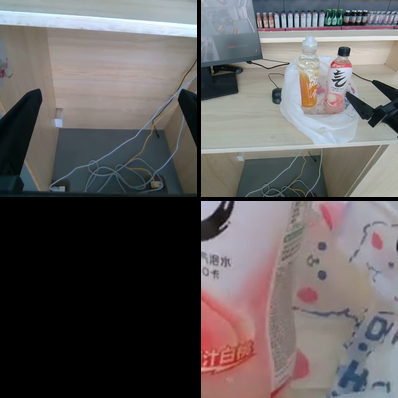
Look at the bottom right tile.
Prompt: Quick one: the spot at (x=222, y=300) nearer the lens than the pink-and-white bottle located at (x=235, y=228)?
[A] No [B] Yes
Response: A

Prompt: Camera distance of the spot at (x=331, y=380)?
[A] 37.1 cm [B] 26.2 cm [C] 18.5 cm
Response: B

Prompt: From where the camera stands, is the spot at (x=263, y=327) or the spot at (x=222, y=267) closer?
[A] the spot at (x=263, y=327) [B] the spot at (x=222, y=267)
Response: B

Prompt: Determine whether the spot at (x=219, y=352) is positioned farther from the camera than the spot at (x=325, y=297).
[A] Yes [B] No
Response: B

